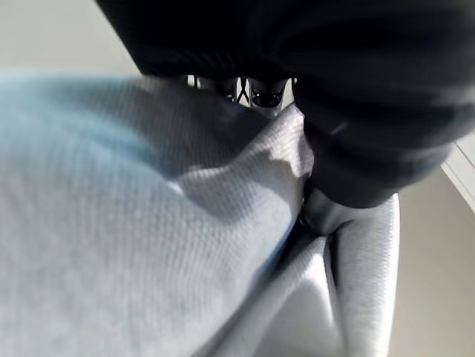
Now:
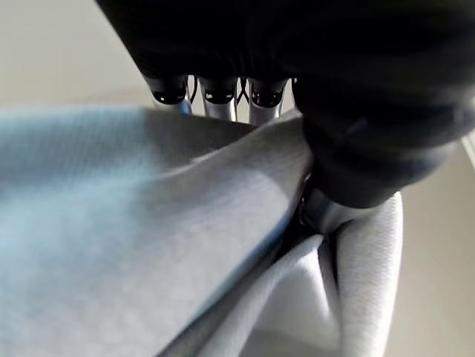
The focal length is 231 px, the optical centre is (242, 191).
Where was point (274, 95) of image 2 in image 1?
on the gripper
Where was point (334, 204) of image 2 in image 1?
[335, 205]
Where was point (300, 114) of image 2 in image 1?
on the gripper
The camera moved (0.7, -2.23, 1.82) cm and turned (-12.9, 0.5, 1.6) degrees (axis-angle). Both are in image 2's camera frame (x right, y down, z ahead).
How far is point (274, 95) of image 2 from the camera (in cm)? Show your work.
Same point in image 1: it moves with the camera, so can't triangulate
Depth by eye: about 11.3 cm
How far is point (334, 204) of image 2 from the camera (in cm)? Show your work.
Same point in image 1: (335, 205)
Lens distortion: small
With the camera's turn undone = (335, 205) rotated by (12.9, -0.5, -1.6) degrees = (333, 150)
Parallax in y = 150 - 204 = -54 px
Pixels from centre = 150 - 191 = -41 px
Depth = (focal length * move down - pixels from centre * move ahead) / parallax = (231 * (-2.23) - (-41) * 1.82) / (-54) = (-515.13 - (-74.62)) / (-54) = -440.51 / (-54) = 8.2 cm
